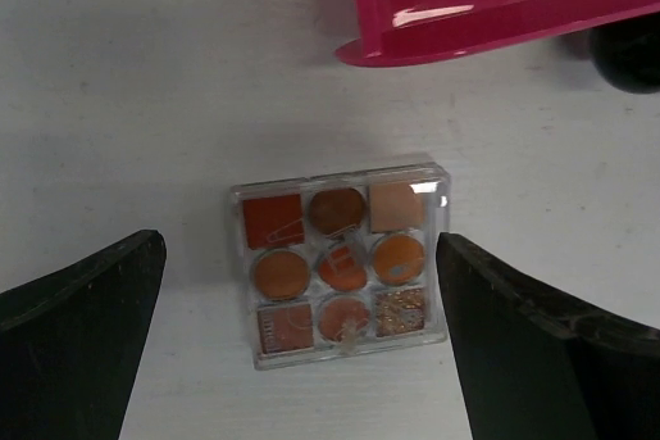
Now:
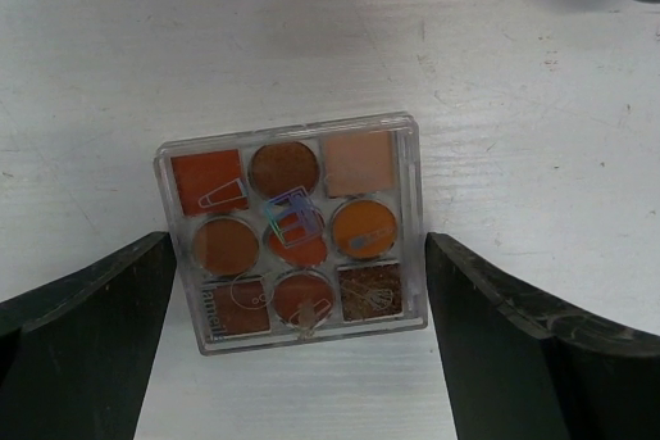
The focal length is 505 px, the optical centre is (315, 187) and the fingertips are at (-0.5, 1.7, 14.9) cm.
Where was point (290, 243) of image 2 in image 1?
[340, 272]
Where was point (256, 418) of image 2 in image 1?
[292, 427]
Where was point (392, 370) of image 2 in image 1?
[408, 380]
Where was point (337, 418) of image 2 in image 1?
[361, 424]
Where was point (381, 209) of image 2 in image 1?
[413, 243]
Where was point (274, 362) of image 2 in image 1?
[309, 375]
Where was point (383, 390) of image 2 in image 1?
[401, 398]
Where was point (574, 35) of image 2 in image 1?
[567, 107]
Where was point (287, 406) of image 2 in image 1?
[315, 414]
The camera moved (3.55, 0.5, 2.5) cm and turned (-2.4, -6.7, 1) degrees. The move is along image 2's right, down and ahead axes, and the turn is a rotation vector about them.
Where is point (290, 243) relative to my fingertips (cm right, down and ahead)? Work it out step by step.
Same point in image 1: (340, 272)
Lens distortion: small
Without the rotation = (340, 272) rotated by (2.4, 6.7, -1) degrees = (401, 250)
Shift in x = 401 - 290 = 111 px
Pixels from centre = 401 - 315 = 86 px
Depth = (focal length * move right - pixels from centre * move ahead) / shift = (505 * 3.55 - 86 * 2.5) / 111 = (1792.75 - 215) / 111 = 1577.75 / 111 = 14.2 cm
Right of the camera = (x - centre x) * depth / focal length = (290 - 315) * 14.2 / 505 = -0.7 cm
Down from the camera = (y - centre y) * depth / focal length = (243 - 187) * 14.2 / 505 = 1.6 cm
Offset = (right, down, depth) - fingertips = (-0.7, 1.6, 14.2) - (-0.5, 1.7, 14.9) = (-0.2, -0.1, -0.7) cm
Between the fingers? yes
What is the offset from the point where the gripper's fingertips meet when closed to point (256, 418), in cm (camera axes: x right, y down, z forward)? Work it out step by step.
Same point in image 1: (292, 427)
Lens distortion: small
Without the rotation = (292, 427) rotated by (2.4, 6.7, -1) degrees = (355, 402)
Shift in x = 355 - 256 = 99 px
Pixels from centre = 355 - 315 = 40 px
Depth = (focal length * move right - pixels from centre * move ahead) / shift = (505 * 3.55 - 40 * 2.5) / 99 = (1792.75 - 100) / 99 = 1692.75 / 99 = 17.1 cm
Right of the camera = (x - centre x) * depth / focal length = (256 - 315) * 17.1 / 505 = -2.0 cm
Down from the camera = (y - centre y) * depth / focal length = (418 - 187) * 17.1 / 505 = 7.8 cm
Offset = (right, down, depth) - fingertips = (-2.0, 7.8, 17.1) - (-0.5, 1.7, 14.9) = (-1.5, 6.1, 2.2) cm
Between the fingers? no
